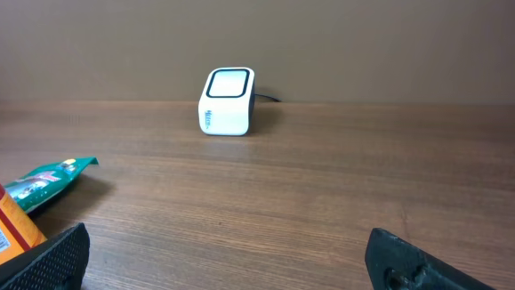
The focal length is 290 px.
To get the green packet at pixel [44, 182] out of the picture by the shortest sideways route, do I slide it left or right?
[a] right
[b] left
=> [b]
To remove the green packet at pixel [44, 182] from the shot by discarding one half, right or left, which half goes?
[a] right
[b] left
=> [b]
